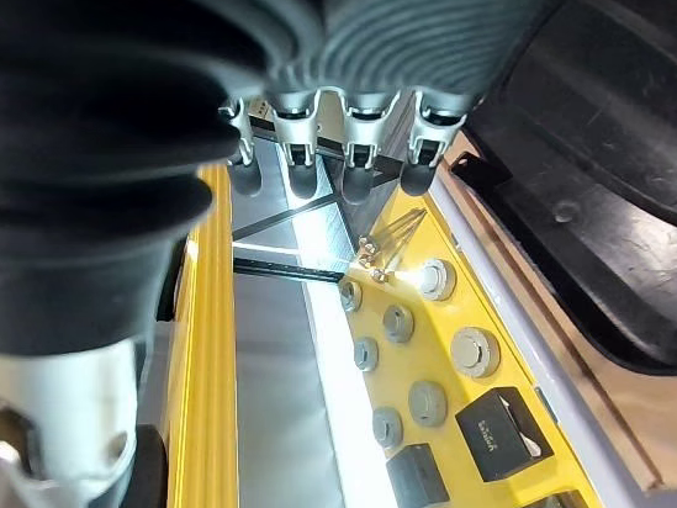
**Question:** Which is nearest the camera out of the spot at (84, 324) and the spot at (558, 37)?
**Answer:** spot at (84, 324)

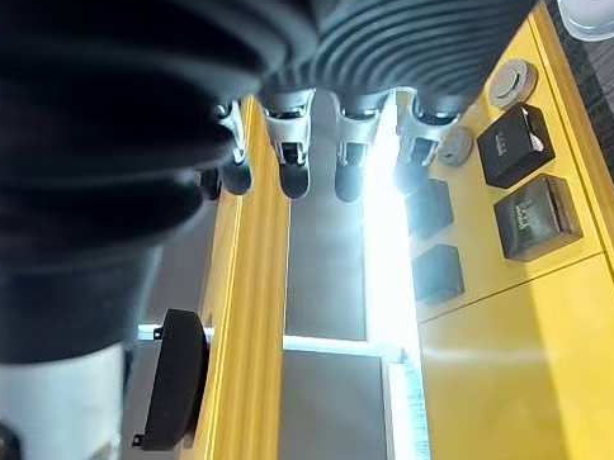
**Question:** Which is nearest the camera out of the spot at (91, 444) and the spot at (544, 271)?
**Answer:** spot at (91, 444)

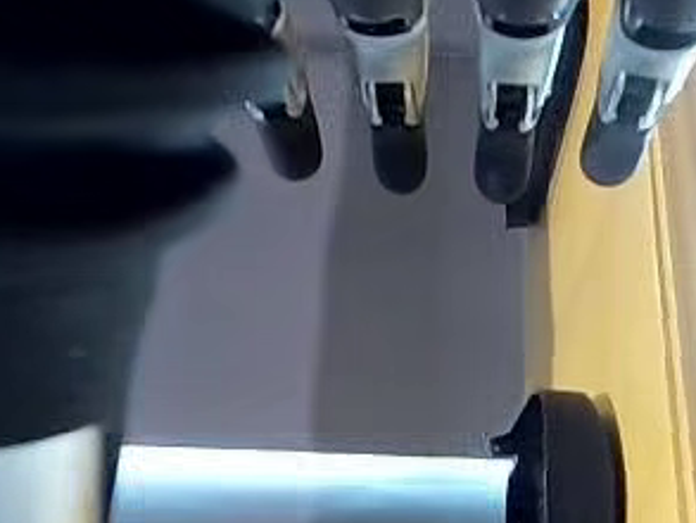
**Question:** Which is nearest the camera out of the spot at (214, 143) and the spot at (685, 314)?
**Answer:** spot at (214, 143)

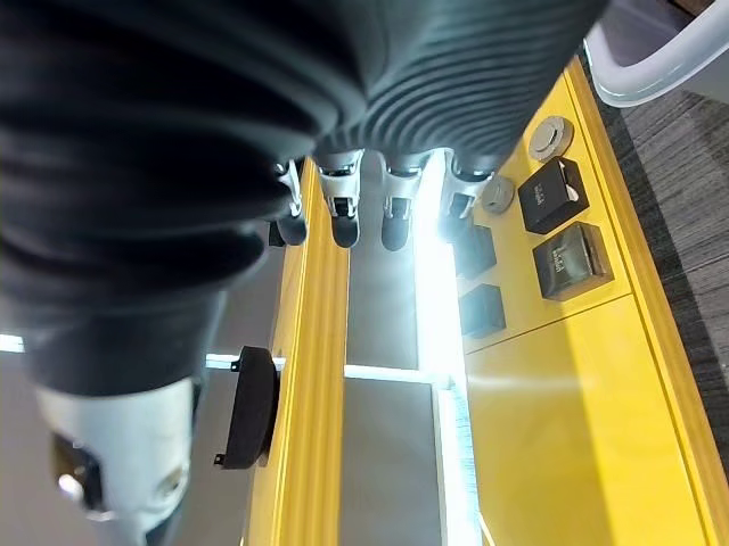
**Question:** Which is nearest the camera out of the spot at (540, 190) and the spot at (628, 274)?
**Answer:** spot at (628, 274)

